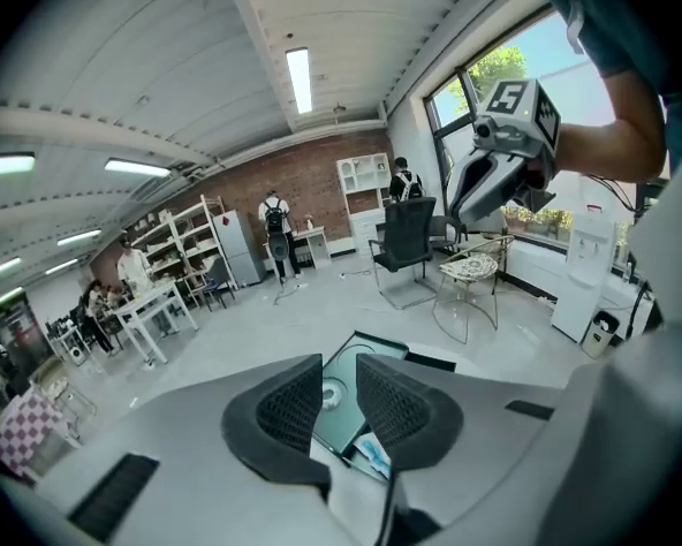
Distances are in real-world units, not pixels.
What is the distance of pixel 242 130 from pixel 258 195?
153.5 centimetres

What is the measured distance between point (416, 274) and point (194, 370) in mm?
3254

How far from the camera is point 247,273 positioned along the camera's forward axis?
12.347ft

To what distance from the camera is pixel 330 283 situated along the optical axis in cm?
299.3

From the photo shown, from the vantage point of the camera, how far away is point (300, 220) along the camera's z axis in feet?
13.777

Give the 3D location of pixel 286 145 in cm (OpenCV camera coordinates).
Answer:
(-124.0, -290.7, 333.8)

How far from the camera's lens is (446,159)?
2704mm

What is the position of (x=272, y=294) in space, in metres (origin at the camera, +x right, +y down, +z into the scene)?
(-1.277, 0.401, 3.108)

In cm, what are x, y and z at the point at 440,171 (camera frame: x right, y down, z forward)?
(195.5, -198.6, 285.1)

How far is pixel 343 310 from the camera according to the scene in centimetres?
215.8

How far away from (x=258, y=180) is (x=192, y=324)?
135.71 inches

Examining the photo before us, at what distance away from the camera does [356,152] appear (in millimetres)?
3727

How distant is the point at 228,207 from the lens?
12.496 ft

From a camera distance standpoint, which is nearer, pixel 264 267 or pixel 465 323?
pixel 465 323

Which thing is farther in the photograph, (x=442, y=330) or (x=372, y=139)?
(x=372, y=139)

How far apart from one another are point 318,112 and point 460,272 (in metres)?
4.058

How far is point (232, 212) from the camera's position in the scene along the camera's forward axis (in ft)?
10.619

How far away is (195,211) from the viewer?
128.26 inches

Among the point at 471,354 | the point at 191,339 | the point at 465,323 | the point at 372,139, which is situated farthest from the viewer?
the point at 372,139

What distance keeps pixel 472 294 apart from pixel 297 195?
4032 mm

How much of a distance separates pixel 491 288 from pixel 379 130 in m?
4.250

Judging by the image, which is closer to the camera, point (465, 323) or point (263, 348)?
point (465, 323)

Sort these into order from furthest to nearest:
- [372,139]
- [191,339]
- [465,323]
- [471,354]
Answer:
[372,139] → [191,339] → [465,323] → [471,354]
